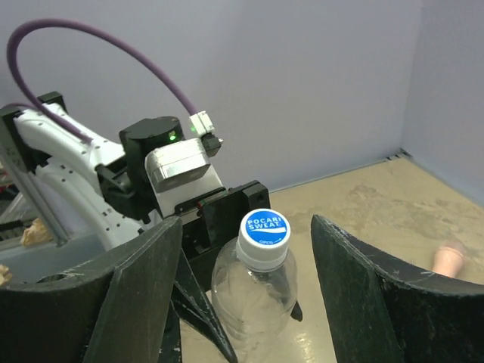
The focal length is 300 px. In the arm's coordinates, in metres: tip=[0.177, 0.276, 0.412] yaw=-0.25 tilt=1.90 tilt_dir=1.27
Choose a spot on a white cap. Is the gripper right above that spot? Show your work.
White cap: at (265, 234)
Where the gripper would land: (251, 253)
Offset right in the image ≈ 0.008 m
Offset up in the image ≈ 0.009 m
Image right, in the arm's axes = (cos(yaw), sin(yaw)) = (cos(-0.25), sin(-0.25)) = (0.969, -0.247)
Image up, in the arm's axes = (-sin(yaw), cos(yaw)) = (0.247, 0.969)
Move = offset right × image right + offset up × image up = 0.008 × (0.969, -0.247) + 0.009 × (0.247, 0.969) = (0.010, 0.007) m
Target = tip + move = (0.177, 0.276) + (0.010, 0.007) = (0.187, 0.283) m
Length of the move = √(0.010² + 0.007²) = 0.012 m
Lined up (within 0.02 m)? 0.012 < 0.02, so yes
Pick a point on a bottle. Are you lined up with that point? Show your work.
Bottle: at (254, 285)
Where the gripper would land: (251, 253)
Offset right in the image ≈ -0.003 m
Offset up in the image ≈ 0.009 m, after correcting for the viewing angle (in raw pixels, the point is below the landing spot)
Image right, in the arm's axes = (cos(yaw), sin(yaw)) = (cos(-0.25), sin(-0.25)) = (0.969, -0.247)
Image up, in the arm's axes = (-sin(yaw), cos(yaw)) = (0.247, 0.969)
Move = offset right × image right + offset up × image up = -0.003 × (0.969, -0.247) + 0.009 × (0.247, 0.969) = (-0.001, 0.009) m
Target = tip + move = (0.177, 0.276) + (-0.001, 0.009) = (0.176, 0.285) m
Length of the move = √((-0.001)² + 0.009²) = 0.009 m
Lined up (within 0.02 m)? 0.009 < 0.02, so yes
